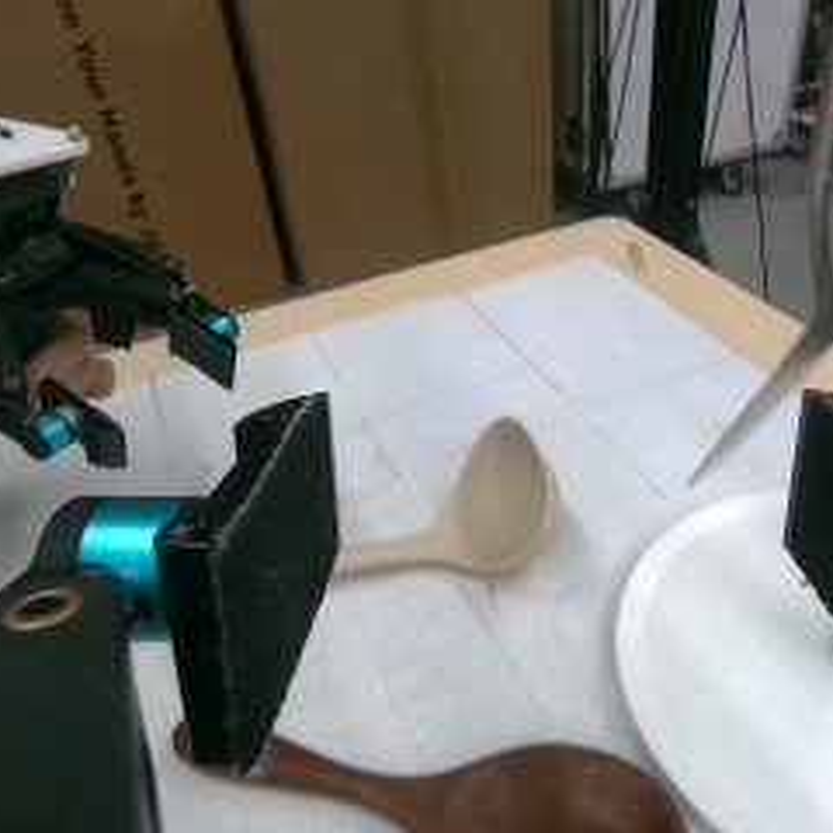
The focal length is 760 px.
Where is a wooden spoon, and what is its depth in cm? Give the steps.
Pixel: (553, 789)
Edges: (258, 781), (667, 795)
Size in the image = sqrt((667 - 258)^2 + (795 - 781)^2) = 409 px
True size: about 16.2 cm
Depth = focal length * true size / size in the image = 760 * 16.2 / 409 = 30.1 cm
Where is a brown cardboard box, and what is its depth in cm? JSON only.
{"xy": [400, 81], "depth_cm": 180.0}
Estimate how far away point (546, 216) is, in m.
2.20
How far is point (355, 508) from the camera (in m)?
0.43
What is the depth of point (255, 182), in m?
1.87
